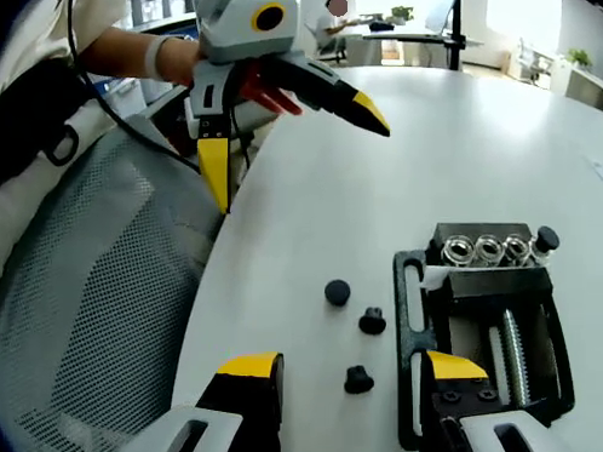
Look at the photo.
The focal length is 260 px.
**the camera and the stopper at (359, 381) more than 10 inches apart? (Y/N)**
N

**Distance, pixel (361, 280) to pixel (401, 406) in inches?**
4 inches

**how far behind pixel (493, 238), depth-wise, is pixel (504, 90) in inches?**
12 inches

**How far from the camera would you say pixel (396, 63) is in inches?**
119 inches

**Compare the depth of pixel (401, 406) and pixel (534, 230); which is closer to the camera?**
pixel (401, 406)

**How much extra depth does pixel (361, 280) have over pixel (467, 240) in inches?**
2 inches

